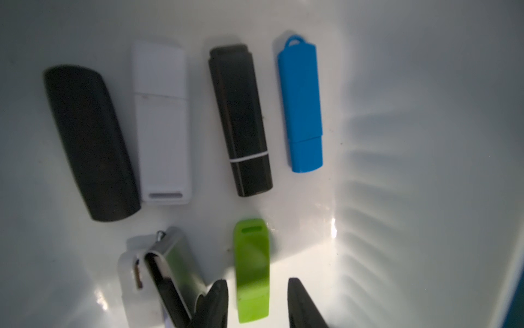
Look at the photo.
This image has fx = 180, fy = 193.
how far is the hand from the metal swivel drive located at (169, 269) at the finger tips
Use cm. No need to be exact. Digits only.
4

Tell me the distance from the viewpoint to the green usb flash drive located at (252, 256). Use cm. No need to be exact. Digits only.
9

